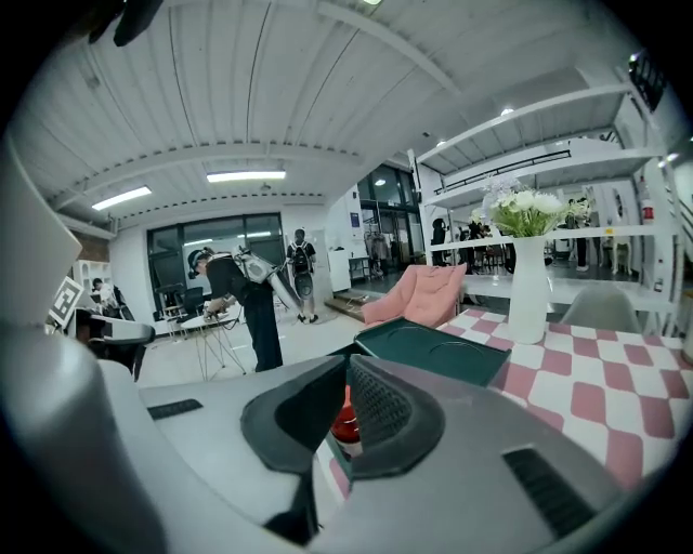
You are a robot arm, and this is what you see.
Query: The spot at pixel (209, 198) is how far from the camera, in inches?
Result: 114.4 inches
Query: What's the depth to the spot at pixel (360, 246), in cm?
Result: 497.9 centimetres
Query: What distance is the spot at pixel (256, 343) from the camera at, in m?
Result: 1.296 metres
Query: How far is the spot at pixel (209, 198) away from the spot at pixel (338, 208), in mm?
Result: 3401 millimetres
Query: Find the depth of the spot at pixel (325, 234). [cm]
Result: 442.8 centimetres
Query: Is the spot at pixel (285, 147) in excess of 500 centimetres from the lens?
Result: nope
